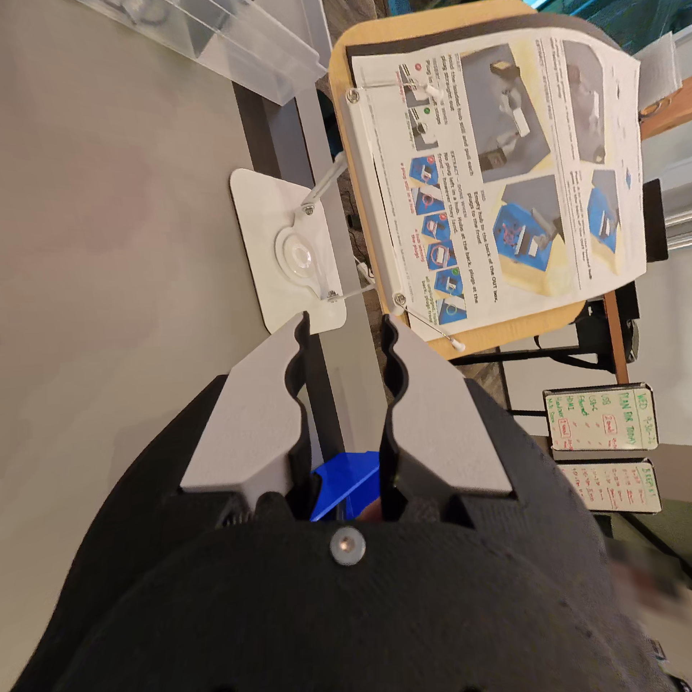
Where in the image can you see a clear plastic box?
(224, 40)

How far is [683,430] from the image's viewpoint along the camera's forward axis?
324.7 centimetres

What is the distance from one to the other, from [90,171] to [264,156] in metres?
0.218

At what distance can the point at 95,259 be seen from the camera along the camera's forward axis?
25.3 cm

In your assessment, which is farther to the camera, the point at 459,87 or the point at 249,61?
the point at 249,61

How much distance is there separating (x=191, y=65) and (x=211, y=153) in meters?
0.102

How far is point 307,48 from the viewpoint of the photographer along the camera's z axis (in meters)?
0.348

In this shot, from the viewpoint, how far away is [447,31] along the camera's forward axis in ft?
0.940

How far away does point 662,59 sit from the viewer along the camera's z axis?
3.063ft

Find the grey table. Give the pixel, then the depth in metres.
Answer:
(111, 261), 0.261 metres

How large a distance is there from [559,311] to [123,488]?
1.287 feet

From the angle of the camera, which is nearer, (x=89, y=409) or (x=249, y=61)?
(x=89, y=409)

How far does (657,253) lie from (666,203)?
9.209ft

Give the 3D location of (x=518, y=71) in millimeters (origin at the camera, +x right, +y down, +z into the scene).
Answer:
(175, -279, 296)

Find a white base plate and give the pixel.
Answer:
[288,250]

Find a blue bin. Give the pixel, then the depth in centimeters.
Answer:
(346, 478), 34.2 centimeters

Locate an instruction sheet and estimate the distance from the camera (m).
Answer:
(498, 179), 0.302 m

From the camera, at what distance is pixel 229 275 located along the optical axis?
345mm

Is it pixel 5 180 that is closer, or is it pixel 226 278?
pixel 5 180

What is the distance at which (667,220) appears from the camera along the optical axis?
9.357 ft

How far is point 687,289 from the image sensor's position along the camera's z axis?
2994mm

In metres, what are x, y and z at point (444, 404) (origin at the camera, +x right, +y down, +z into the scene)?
(0.028, 0.017, 0.084)
